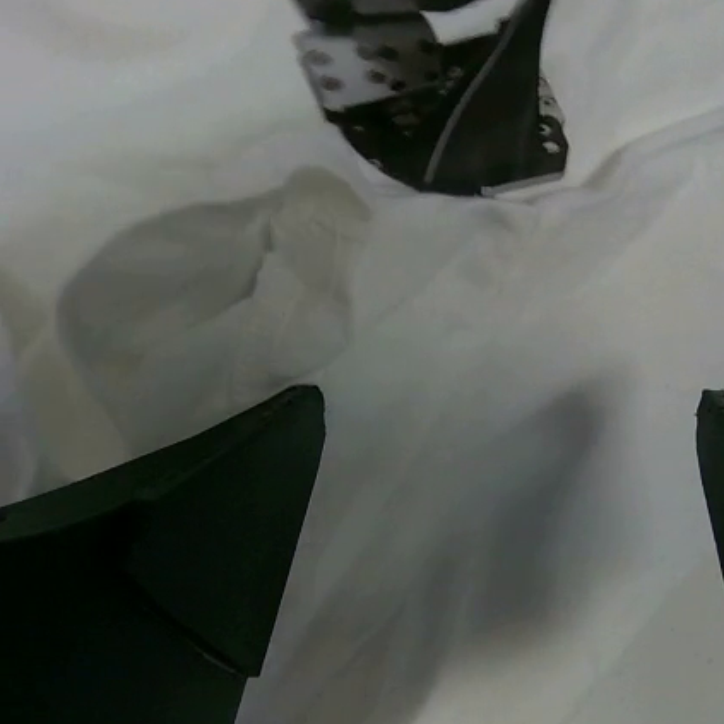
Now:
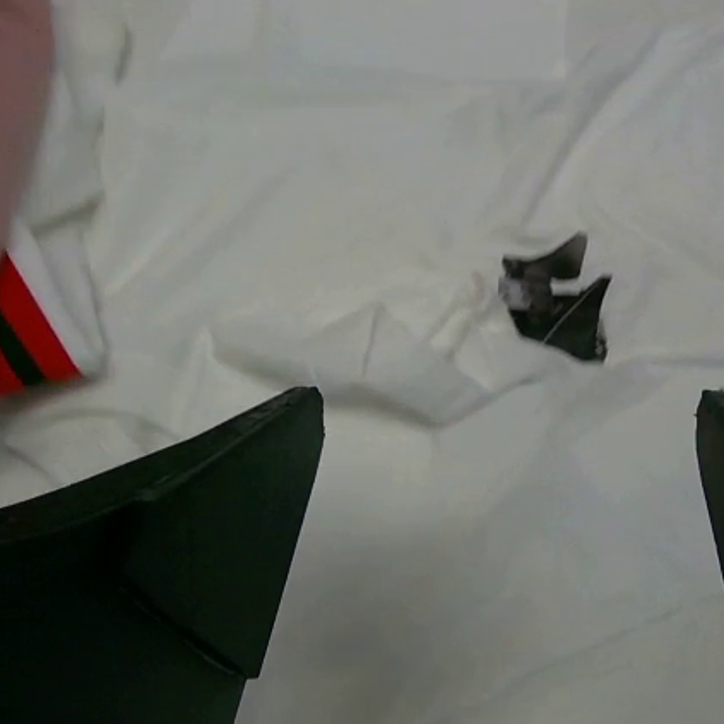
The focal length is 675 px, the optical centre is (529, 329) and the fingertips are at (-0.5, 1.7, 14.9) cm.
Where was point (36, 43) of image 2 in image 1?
out of view
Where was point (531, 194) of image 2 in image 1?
out of view
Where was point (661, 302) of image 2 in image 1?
[656, 13]
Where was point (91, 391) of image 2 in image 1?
out of view
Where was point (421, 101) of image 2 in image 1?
out of view
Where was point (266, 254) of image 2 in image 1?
out of view
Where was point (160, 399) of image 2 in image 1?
out of view
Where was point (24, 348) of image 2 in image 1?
out of view
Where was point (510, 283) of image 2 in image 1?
[329, 46]
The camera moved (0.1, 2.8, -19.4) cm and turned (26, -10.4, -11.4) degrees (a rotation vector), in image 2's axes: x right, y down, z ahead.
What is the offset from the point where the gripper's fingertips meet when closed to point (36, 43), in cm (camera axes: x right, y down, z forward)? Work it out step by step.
In image 1: out of view, so can't triangulate
Estimated depth ≈ 25.7 cm
Right of the camera ≈ -19.1 cm
Down from the camera ≈ -11.1 cm
Offset = (right, down, depth) − fingertips = (-19.1, -11.1, 25.7) − (-0.5, 1.7, 14.9) = (-18.6, -12.8, 10.8) cm
Is that point where the fingertips would close? no
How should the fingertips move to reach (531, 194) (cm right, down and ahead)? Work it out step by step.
In image 1: out of view, so can't triangulate
Estimated depth ≈ 37.0 cm
Right of the camera = (x − centre x) × depth ÷ focal length = (531 − 529) × 37.0 ÷ 675 = 0.1 cm
Down from the camera = (y − centre y) × depth ÷ focal length = (194 − 329) × 37.0 ÷ 675 = -7.4 cm
Offset = (right, down, depth) − fingertips = (0.1, -7.4, 37.0) − (-0.5, 1.7, 14.9) = (0.6, -9.1, 22.1) cm
Is that point where the fingertips would close? no
